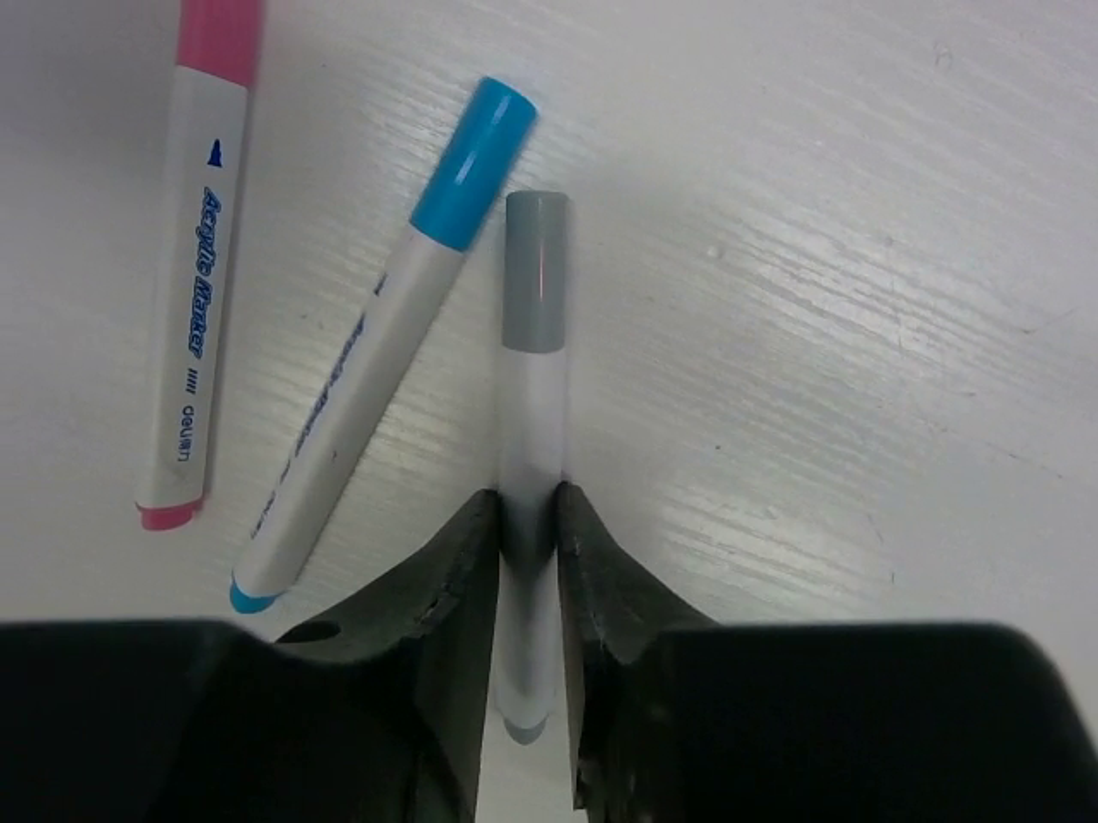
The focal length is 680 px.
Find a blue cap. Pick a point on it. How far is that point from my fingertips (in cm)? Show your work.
Where the fingertips would meet: at (528, 504), depth ≈ 14.9 cm
Blue cap: at (493, 127), depth ≈ 12.1 cm
Ahead = object depth − fingertip depth = 12.1 − 14.9 = -2.8 cm
Right of the fingertips ≈ -0.5 cm
Down from the fingertips ≈ -7.1 cm
Total distance = √(ahead² + right² + down²) = √((-2.8)² + (-0.5)² + (-7.1)²) = 7.6 cm
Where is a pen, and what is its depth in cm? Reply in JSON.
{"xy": [458, 196], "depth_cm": 12.5}
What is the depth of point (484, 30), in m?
0.124
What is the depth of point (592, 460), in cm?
14.6
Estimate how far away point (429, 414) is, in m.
0.142
